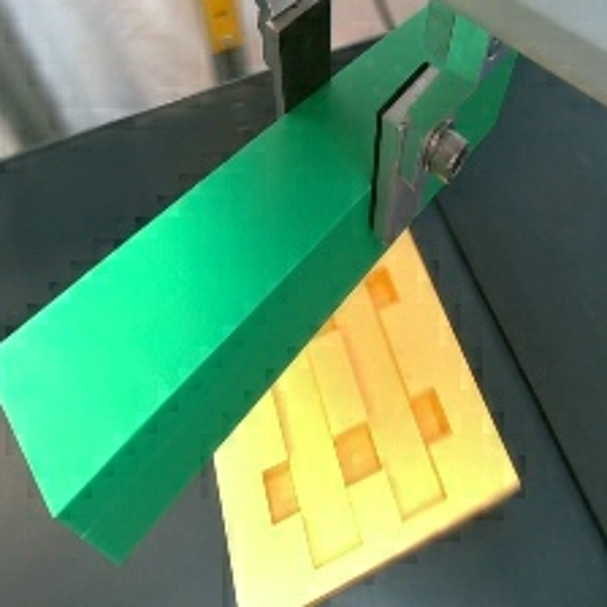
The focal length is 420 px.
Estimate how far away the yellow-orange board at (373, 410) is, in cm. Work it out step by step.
Real size ≈ 22.4 cm
Opposite edges: (222, 495), (463, 361)
Apparent size = √((463 − 222)² + (495 − 361)²) = 276 px
Depth = focal length × real size / apparent size = 420 × 22.4 / 276 = 34.1 cm
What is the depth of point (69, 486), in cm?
9.4
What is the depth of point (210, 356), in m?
0.11
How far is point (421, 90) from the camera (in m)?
0.13
